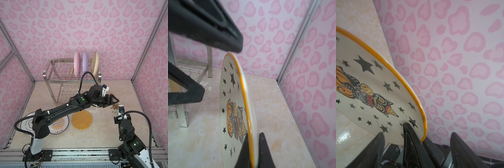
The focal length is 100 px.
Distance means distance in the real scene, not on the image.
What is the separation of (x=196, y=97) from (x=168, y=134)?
0.279 metres

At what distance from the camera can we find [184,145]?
263mm

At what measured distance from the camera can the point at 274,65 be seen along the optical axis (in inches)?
25.97

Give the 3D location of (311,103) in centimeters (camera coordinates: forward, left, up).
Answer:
(43.8, -27.5, -8.2)

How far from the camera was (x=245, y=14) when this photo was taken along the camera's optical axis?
48.9 centimetres

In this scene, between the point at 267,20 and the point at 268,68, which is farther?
the point at 268,68

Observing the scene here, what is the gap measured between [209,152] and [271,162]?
27.5 cm

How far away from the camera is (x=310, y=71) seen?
46.6cm

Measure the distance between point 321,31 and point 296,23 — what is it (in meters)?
0.148

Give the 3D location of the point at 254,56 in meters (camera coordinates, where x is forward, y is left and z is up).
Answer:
(0.612, -0.015, 0.165)

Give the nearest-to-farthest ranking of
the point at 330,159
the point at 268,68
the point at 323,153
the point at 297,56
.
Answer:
the point at 330,159, the point at 323,153, the point at 297,56, the point at 268,68

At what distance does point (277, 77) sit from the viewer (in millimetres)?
712

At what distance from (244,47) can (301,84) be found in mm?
383

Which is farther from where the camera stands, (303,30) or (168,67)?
(303,30)

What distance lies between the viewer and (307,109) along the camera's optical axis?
1.477ft

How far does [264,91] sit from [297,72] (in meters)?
0.221

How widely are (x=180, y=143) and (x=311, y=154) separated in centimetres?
46.4

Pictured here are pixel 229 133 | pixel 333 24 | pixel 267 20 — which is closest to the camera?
pixel 229 133

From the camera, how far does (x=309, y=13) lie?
484 millimetres

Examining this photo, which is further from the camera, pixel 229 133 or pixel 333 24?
pixel 333 24

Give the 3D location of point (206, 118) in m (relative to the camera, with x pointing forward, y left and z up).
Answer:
(0.336, 0.159, -0.113)

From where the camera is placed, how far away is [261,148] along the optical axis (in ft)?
0.237

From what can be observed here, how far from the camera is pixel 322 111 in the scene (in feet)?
1.246
